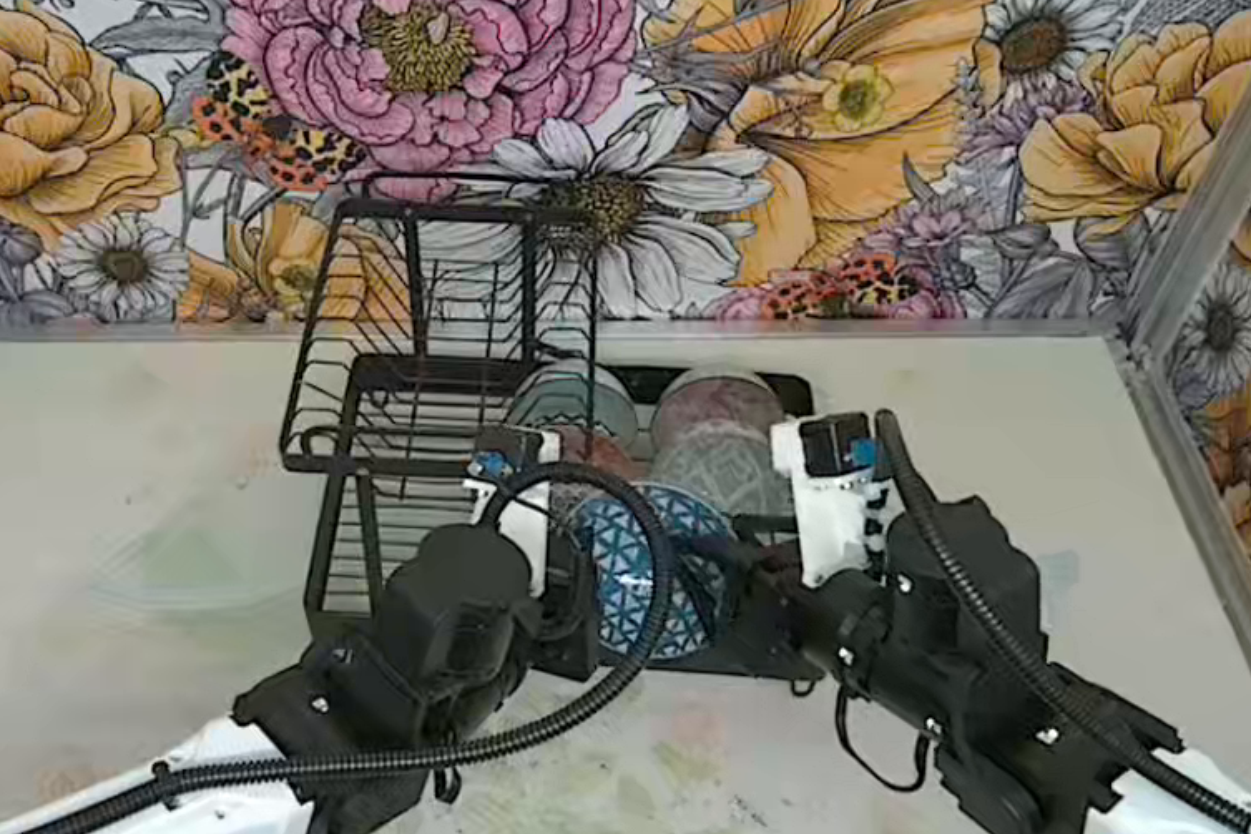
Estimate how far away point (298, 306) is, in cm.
126.9
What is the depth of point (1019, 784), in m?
0.583
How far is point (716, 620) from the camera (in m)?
0.725
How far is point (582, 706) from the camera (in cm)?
55.7
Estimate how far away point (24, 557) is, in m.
1.074
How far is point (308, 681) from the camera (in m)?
0.612
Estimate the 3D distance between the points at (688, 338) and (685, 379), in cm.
22.1
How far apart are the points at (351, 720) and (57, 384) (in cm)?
72.2
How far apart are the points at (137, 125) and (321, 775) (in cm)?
72.7
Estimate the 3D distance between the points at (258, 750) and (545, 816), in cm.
40.7
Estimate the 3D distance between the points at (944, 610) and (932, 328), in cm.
76.0
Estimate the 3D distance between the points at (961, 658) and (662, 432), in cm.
50.3
